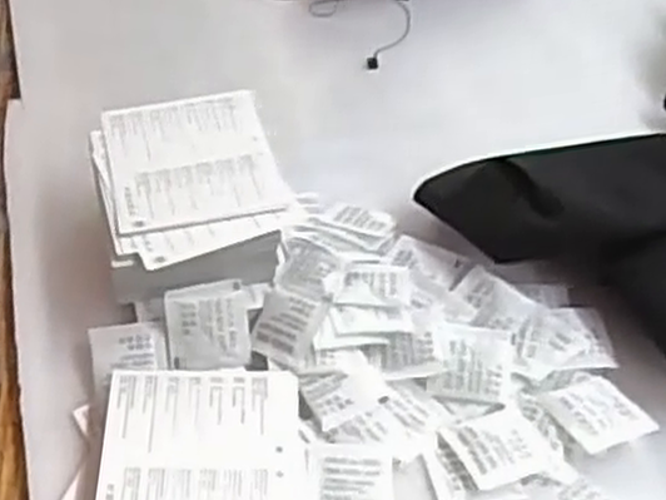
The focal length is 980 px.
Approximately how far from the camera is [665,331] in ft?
1.727

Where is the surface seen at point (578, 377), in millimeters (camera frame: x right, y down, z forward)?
(121, 64, 523)

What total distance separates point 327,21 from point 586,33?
19.3cm

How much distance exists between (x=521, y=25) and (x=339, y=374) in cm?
37.3

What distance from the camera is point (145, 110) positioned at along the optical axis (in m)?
0.571

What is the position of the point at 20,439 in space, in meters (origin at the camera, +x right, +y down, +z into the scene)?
(-0.158, 0.095, 0.482)

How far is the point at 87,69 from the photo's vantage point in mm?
712

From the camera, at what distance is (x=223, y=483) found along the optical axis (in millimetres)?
454

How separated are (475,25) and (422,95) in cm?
12.1

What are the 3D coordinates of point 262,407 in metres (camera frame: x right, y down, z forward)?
(-0.036, 0.077, 0.485)

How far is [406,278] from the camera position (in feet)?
1.819

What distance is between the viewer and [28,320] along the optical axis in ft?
1.785

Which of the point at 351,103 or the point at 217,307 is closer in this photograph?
the point at 217,307

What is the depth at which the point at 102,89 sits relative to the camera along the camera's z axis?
68.5cm

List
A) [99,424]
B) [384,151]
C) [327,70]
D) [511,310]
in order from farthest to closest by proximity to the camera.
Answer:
[327,70] → [384,151] → [511,310] → [99,424]

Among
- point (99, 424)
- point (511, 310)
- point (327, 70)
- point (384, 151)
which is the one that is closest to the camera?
point (99, 424)

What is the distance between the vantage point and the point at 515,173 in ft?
1.816

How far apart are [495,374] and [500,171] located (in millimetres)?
115

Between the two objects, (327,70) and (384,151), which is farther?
(327,70)

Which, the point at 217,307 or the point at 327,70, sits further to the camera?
the point at 327,70

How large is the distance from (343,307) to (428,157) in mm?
140

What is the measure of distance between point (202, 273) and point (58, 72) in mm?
281

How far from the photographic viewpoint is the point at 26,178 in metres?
0.622
